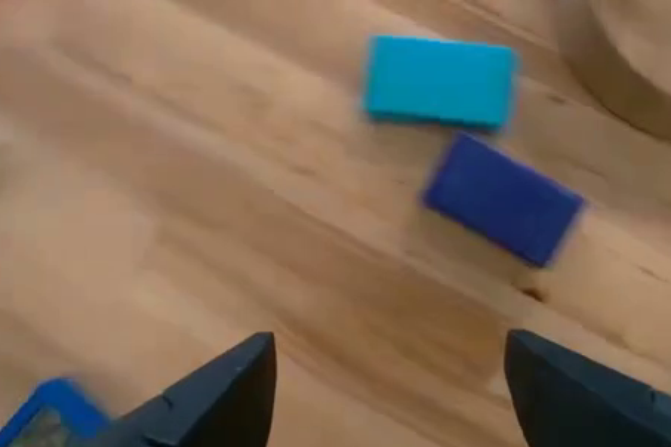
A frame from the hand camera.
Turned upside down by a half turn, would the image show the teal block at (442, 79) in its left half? yes
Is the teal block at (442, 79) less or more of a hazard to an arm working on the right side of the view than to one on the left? more
